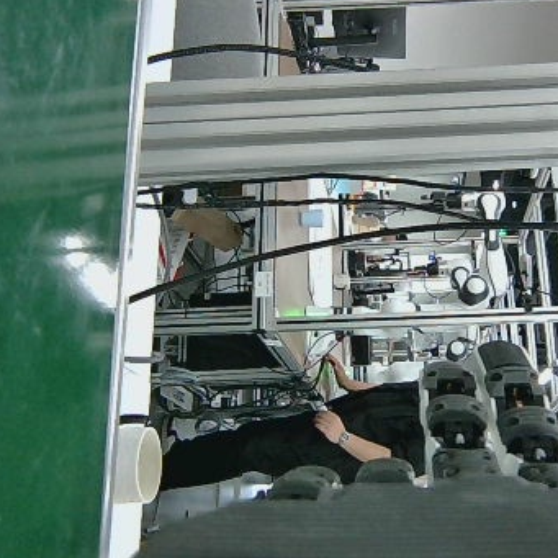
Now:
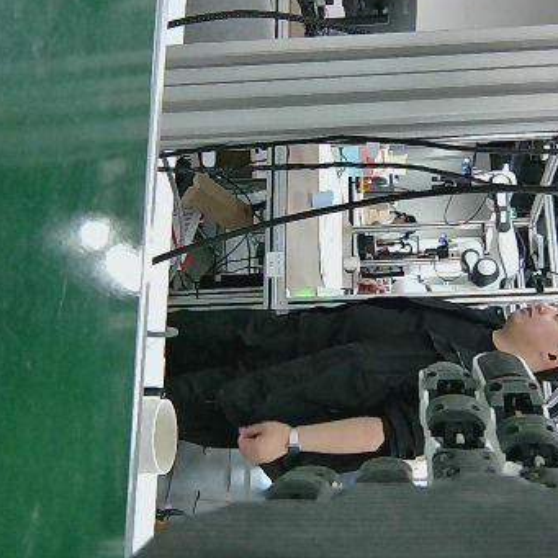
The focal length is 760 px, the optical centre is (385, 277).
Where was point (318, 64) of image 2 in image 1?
[307, 102]
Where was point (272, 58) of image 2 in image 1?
[261, 95]
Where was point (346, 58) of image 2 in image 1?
[333, 96]
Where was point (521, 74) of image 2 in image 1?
[505, 113]
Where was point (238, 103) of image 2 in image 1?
[225, 141]
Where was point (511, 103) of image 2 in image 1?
[496, 142]
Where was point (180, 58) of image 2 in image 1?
[166, 96]
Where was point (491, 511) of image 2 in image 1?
on the gripper
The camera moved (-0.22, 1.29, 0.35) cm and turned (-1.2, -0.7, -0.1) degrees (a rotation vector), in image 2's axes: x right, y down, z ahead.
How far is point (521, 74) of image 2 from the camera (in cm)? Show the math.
In image 1: (505, 113)
Lens distortion: small
Without the rotation = (505, 113) rotated by (1.2, 0.7, 0.1) degrees = (515, 96)
Shift in y = 96 - 74 = 22 px
Pixels from centre = 96 - 277 = -181 px
Depth = (focal length * move down - pixels from centre * move ahead) / shift = (760 * 1.29 - (-181) * 0.35) / 22 = (980.4 - (-63.35)) / 22 = 1043.75 / 22 = 47.4 cm
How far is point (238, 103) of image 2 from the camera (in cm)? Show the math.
In image 1: (225, 141)
Lens distortion: small
Without the rotation = (225, 141) rotated by (1.2, 0.7, 0.1) degrees = (234, 125)
Shift in y = 125 - 103 = 22 px
Pixels from centre = 125 - 277 = -152 px
Depth = (focal length * move down - pixels from centre * move ahead) / shift = (760 * 1.29 - (-152) * 0.35) / 22 = (980.4 - (-53.2)) / 22 = 1033.6 / 22 = 47.0 cm
